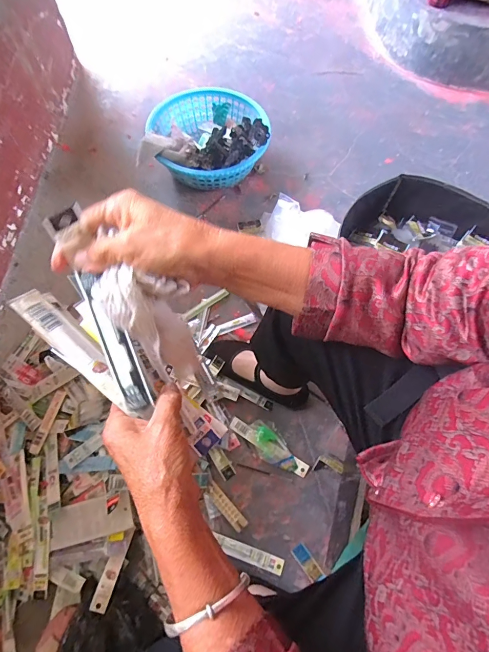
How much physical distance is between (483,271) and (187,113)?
1.033 metres

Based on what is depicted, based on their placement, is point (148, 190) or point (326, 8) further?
point (326, 8)

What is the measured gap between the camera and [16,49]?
3.060 feet

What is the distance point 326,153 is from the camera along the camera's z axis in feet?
3.647

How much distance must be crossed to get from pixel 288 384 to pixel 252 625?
1.404ft

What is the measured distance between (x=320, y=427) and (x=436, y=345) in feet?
1.639

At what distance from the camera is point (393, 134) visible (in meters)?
1.125

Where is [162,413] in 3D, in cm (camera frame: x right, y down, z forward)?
(-6.4, 6.9, 28.8)

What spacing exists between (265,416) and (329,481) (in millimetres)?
175

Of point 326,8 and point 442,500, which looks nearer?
point 442,500

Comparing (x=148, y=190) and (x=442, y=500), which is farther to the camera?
(x=148, y=190)

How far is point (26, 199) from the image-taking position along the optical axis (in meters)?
0.985

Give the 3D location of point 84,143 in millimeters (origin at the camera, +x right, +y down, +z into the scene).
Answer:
(-497, -568, 1137)

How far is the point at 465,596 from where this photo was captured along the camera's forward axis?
17.7cm

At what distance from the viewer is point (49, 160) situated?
42.91 inches

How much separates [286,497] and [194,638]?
50.0 centimetres

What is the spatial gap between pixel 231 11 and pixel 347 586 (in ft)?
5.872

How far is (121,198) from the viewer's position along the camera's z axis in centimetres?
27.7

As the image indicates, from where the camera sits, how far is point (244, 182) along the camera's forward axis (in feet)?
3.406

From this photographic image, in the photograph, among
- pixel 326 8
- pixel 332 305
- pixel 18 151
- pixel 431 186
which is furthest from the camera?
pixel 326 8

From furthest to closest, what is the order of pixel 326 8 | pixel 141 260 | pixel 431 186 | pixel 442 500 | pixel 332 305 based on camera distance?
pixel 326 8
pixel 431 186
pixel 332 305
pixel 141 260
pixel 442 500

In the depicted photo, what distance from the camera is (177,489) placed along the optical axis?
26.6 cm

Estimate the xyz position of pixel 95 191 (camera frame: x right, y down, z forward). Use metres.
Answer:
(-0.422, -0.382, 1.039)
